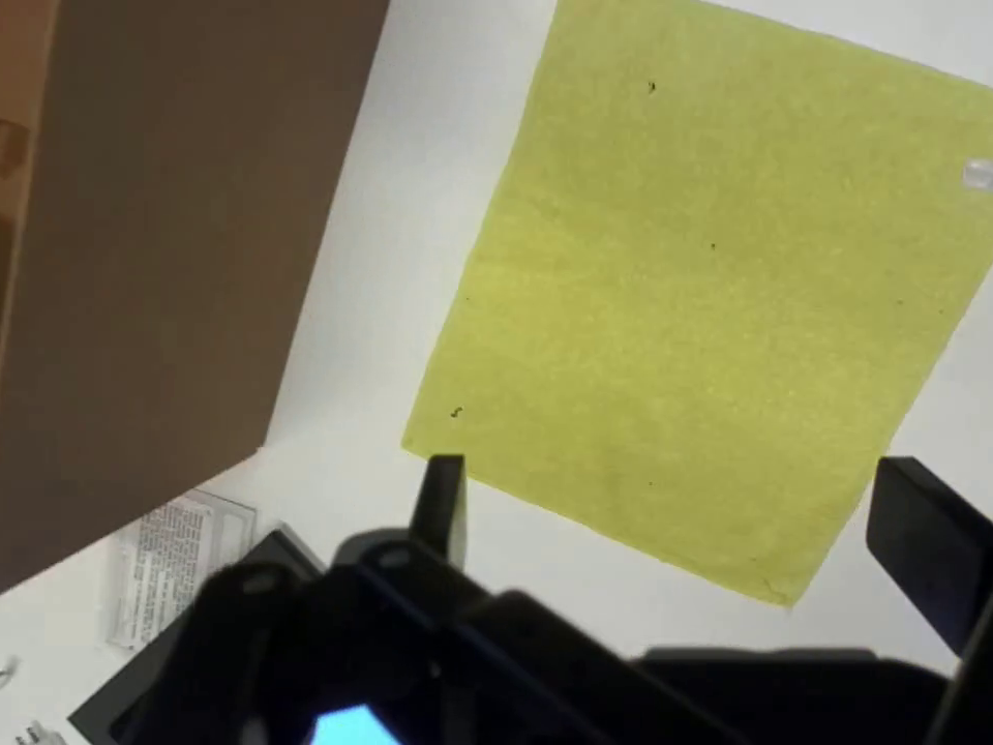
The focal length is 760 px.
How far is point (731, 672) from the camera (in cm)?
9.3
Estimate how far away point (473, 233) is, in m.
0.545
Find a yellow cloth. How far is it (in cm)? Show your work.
Location: (710, 290)
Edge pixels: (491, 200), (936, 361)
Span in pixels = √((936 - 491)² + (361 - 200)²) = 473 px
Physical span ≈ 31.4 cm
Depth = focal length · physical span / span in pixels = 760 · 31.4 / 473 = 50.5 cm
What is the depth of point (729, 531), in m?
0.543
